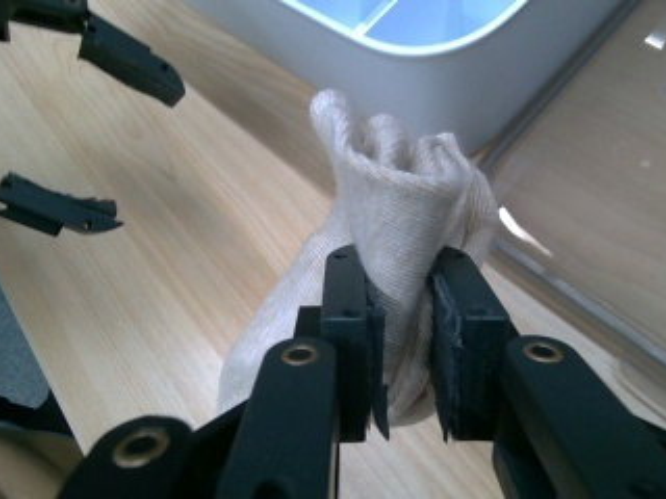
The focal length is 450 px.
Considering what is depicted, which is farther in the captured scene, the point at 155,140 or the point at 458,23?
the point at 155,140

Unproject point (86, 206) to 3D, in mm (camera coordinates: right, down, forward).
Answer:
(-92, -16, 174)

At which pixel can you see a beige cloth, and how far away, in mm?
(400, 223), 72 mm

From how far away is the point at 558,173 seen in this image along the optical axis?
0.201 metres

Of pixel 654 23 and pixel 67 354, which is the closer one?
pixel 654 23

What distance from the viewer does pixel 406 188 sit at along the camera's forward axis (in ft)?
0.227

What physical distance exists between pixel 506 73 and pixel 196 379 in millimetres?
196

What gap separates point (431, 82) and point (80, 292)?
22.8 cm

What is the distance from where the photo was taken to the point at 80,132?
1.066 ft

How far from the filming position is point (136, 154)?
0.297 meters

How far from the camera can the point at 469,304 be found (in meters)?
0.068

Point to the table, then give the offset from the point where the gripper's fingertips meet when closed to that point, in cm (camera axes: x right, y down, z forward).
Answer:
(167,208), offset (-11.2, -3.0, 16.0)

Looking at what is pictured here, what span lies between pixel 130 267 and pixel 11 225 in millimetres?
112

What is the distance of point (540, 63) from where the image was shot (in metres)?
0.191

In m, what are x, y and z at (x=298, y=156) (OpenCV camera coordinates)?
(-0.019, -0.052, 0.254)

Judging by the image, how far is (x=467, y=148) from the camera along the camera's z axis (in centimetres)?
21.0

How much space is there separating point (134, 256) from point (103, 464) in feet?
0.774

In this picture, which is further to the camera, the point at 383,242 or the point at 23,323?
the point at 23,323

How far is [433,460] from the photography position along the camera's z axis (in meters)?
0.177
